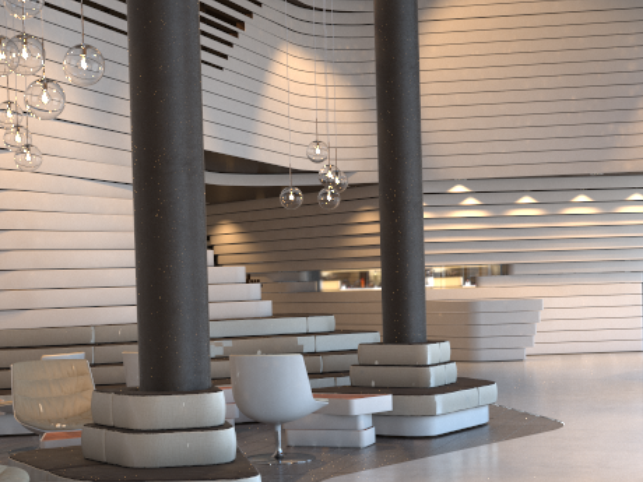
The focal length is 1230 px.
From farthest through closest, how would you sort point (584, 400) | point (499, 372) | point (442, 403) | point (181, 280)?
point (499, 372) > point (584, 400) > point (442, 403) > point (181, 280)

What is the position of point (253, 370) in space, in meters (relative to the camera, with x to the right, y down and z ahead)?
(-0.47, 0.89, 8.42)

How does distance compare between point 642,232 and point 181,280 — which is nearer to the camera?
point 181,280

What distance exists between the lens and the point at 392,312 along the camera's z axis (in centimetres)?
1040

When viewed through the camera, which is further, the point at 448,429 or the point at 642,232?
the point at 642,232

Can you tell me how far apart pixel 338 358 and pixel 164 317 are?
18.7ft

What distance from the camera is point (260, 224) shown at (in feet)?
70.1

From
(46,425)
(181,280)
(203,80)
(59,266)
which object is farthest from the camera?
(203,80)

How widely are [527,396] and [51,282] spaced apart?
5011mm

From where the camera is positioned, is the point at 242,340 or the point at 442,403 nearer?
the point at 442,403

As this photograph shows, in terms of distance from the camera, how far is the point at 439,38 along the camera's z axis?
18386mm

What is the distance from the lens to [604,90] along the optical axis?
18094 millimetres

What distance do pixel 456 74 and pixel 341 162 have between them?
2.11 m

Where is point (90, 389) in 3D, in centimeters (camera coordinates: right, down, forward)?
(-161, 103, 846)

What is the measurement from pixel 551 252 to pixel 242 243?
5.58m

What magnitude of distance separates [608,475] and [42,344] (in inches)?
221

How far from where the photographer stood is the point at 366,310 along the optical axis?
1980cm

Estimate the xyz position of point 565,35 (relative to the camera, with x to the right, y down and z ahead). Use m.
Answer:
(3.52, -2.95, 18.18)

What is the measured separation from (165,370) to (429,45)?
12956 millimetres

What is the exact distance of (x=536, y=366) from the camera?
16895 millimetres

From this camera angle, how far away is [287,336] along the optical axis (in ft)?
39.3

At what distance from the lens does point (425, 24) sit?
18417mm

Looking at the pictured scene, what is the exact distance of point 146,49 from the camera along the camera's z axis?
6278mm
